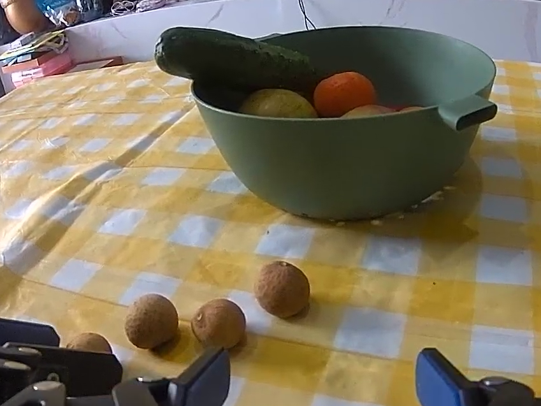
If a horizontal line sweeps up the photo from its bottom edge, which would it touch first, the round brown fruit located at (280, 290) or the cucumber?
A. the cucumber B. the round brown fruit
B.
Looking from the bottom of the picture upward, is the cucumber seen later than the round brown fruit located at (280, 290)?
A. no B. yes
B.
